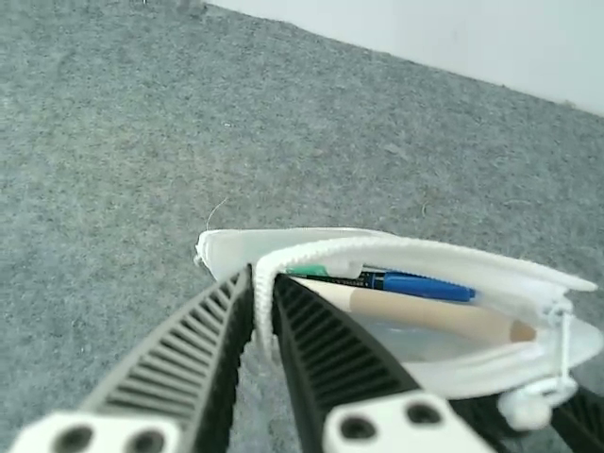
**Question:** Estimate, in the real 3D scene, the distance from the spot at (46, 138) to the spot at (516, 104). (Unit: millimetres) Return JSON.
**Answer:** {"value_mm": 404}

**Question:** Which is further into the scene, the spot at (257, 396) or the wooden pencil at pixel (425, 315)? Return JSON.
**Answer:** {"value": "spot at (257, 396)"}

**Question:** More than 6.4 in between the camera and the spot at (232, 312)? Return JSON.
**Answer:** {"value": false}

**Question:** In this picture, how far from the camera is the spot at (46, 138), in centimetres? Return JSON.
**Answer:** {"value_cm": 33.0}

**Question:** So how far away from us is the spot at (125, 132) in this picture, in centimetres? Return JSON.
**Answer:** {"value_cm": 33.9}

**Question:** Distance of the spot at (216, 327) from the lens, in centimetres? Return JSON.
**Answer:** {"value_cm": 10.4}

